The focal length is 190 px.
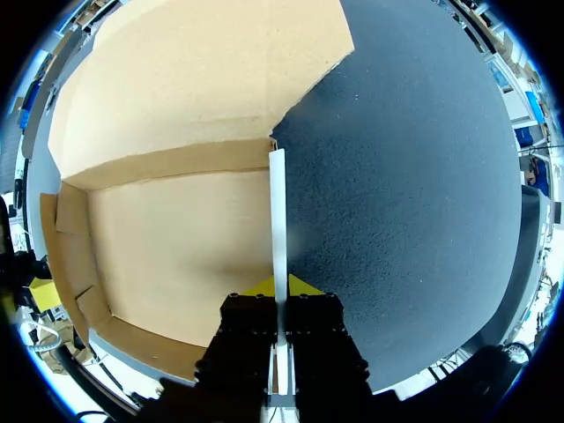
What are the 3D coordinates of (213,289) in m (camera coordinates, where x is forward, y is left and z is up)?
(0.109, 0.047, -0.051)

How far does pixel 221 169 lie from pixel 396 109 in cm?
12.5

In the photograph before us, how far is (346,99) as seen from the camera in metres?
0.099

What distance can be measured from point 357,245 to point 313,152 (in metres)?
0.062

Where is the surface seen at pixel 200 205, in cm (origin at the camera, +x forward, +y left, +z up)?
(10.3, 5.0, 0.4)

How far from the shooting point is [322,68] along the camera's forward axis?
0.098 metres

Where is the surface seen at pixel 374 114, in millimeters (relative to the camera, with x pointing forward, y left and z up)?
(100, -60, 65)

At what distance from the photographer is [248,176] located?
0.335 ft

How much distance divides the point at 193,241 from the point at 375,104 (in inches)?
5.93

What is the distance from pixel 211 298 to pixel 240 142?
10.1cm

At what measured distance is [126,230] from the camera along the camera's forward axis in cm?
10.6

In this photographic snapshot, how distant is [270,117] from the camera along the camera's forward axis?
0.101m

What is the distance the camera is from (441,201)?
0.104 metres

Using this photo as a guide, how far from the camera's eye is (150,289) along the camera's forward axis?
0.353 ft

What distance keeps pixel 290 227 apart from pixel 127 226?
124mm

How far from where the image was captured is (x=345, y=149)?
0.335 feet

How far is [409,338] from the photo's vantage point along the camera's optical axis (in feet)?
0.373

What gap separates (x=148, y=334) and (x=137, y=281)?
0.056 meters
